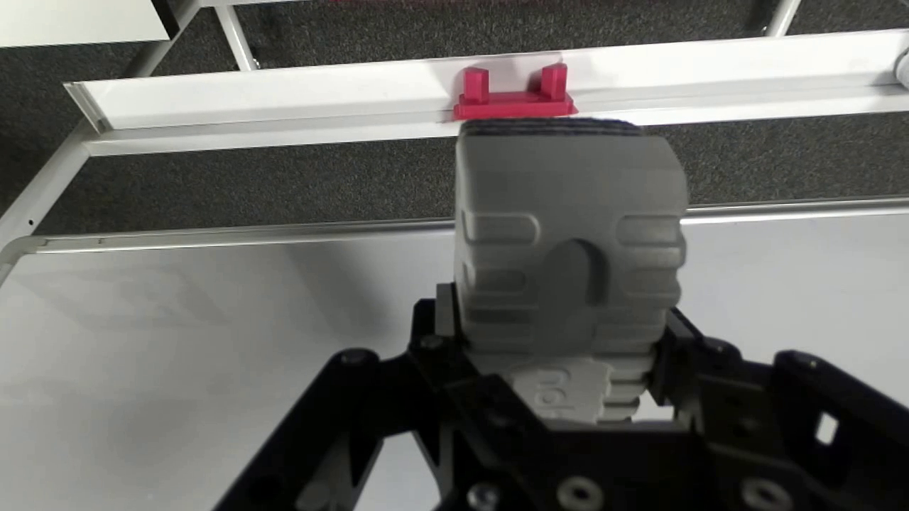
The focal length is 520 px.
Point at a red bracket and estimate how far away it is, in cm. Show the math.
Position in the image: (515, 104)
Edge pixels: (460, 94), (566, 89)
Span in pixels = √((566 − 460)² + (94 − 89)²) = 106 px
Actual span ≈ 13.3 cm
Distance = focal length × actual span ÷ span in pixels = 520 × 13.3 ÷ 106 = 65.2 cm
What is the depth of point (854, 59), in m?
0.652
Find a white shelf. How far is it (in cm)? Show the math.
Position in the image: (284, 96)
Edge pixels: (86, 116), (894, 70)
Span in pixels = √((894 − 86)² + (116 − 70)²) = 809 px
Actual span ≈ 105.5 cm
Distance = focal length × actual span ÷ span in pixels = 520 × 105.5 ÷ 809 = 67.8 cm
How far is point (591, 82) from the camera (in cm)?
68.1
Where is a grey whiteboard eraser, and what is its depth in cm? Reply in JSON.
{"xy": [568, 177], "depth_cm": 12.0}
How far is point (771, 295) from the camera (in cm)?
46.4
